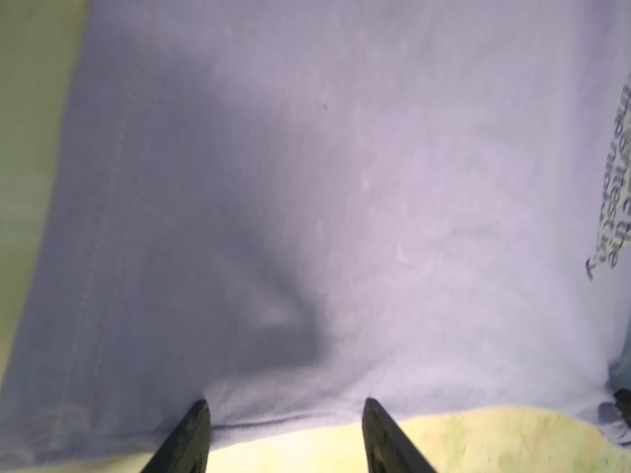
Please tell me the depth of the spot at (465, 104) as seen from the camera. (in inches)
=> 5.2 inches
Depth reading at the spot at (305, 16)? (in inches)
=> 3.7 inches
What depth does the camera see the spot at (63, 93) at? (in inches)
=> 2.7 inches
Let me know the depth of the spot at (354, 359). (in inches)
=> 4.6 inches
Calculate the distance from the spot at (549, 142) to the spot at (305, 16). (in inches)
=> 5.8 inches
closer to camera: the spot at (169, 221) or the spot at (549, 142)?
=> the spot at (169, 221)
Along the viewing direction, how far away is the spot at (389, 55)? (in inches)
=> 4.4 inches
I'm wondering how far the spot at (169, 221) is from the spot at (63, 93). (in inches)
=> 1.6 inches
